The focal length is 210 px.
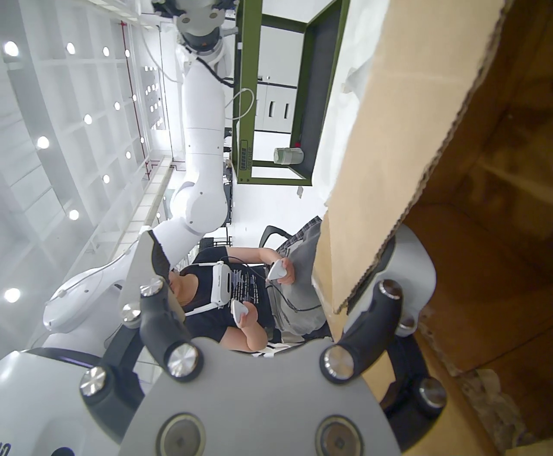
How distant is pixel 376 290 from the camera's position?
71 mm

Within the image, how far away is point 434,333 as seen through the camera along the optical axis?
10.8cm

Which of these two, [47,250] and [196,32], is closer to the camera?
[196,32]

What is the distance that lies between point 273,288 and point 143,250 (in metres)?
0.787

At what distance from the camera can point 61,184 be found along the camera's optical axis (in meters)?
4.065

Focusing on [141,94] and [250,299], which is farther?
[141,94]

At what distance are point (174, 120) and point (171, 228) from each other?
7.000 metres

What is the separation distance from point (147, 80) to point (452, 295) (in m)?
8.017

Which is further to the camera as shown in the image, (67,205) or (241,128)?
(67,205)

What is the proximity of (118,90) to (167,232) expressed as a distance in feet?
23.922

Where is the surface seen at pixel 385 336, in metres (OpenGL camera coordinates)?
(0.037, -0.036, -0.061)

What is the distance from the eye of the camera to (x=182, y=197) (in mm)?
429

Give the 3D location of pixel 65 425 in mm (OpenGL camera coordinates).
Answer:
(-208, -214, -180)

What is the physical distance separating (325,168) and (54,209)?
5.576m

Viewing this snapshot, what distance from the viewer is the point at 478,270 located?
147 mm

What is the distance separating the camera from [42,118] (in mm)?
3590

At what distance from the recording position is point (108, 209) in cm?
520.8

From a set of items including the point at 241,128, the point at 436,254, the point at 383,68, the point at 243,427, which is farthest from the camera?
the point at 241,128

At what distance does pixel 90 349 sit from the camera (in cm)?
30.4

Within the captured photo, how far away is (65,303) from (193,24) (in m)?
0.473

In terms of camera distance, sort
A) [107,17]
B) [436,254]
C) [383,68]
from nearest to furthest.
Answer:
1. [383,68]
2. [436,254]
3. [107,17]

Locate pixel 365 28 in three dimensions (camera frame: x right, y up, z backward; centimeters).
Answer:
(17.1, 32.9, -32.7)

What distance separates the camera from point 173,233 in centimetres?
42.5
